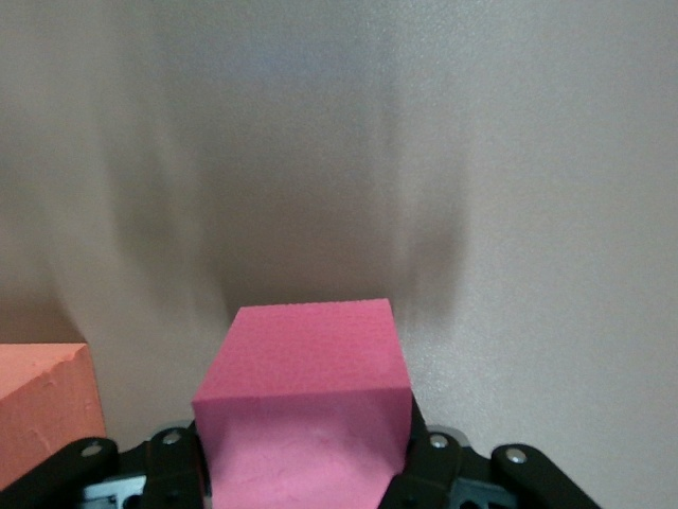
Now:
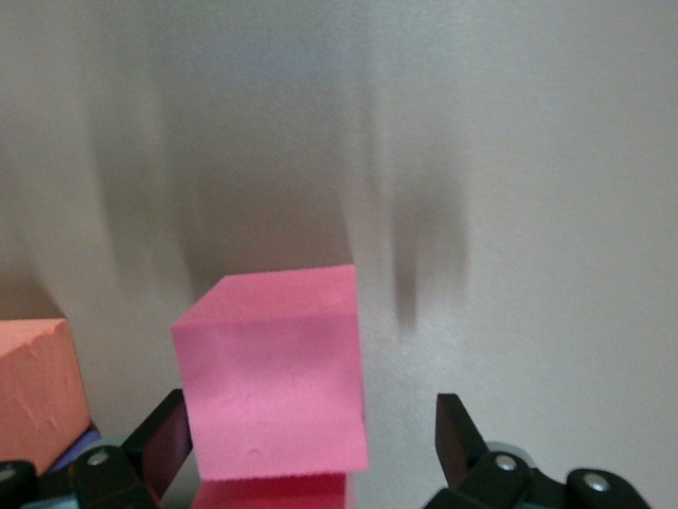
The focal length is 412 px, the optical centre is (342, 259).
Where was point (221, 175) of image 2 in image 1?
[249, 196]
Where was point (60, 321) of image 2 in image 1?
[81, 346]
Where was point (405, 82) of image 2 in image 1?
[448, 98]
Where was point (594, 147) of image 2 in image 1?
[656, 169]
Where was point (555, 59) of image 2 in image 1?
[614, 73]
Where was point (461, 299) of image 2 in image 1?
[503, 330]
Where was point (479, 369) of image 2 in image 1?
[521, 404]
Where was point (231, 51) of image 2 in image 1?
[262, 66]
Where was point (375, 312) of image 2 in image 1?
[410, 342]
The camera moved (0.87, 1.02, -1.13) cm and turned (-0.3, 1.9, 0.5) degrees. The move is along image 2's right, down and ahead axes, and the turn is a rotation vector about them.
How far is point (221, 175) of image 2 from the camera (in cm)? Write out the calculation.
In image 1: (249, 196)
Lens distortion: small
Corrected for the turn = (249, 196) rotated by (0.3, -1.9, -0.5) degrees = (234, 194)
Parallax in y = 194 − 175 = 19 px
Pixels from centre = 194 − 259 = -65 px
Depth = (focal length × move down − pixels from centre × move ahead) / parallax = (412 × 1.02 − (-65) × (-1.13)) / 19 = (420.24 − 73.45) / 19 = 346.79 / 19 = 18.3 cm
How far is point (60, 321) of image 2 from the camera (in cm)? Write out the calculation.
In image 1: (81, 346)
Lens distortion: small
Corrected for the turn = (81, 346) rotated by (0.3, -1.9, -0.5) degrees = (63, 348)
Parallax in y = 348 − 321 = 27 px
Pixels from centre = 348 − 259 = 89 px
Depth = (focal length × move down − pixels from centre × move ahead) / parallax = (412 × 1.02 − 89 × (-1.13)) / 27 = (420.24 − (-100.57)) / 27 = 520.81 / 27 = 19.3 cm
